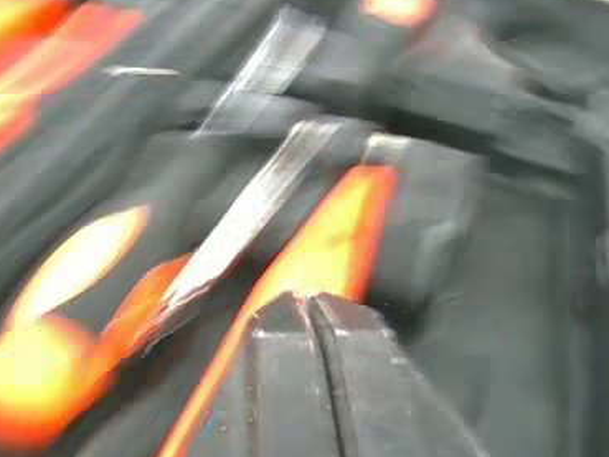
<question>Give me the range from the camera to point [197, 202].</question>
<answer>159mm</answer>
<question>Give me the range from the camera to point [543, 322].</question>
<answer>160mm</answer>
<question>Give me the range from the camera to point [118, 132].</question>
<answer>160mm</answer>
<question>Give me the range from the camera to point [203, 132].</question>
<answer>187mm</answer>
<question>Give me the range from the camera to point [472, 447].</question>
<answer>64mm</answer>
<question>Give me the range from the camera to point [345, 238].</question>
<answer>149mm</answer>
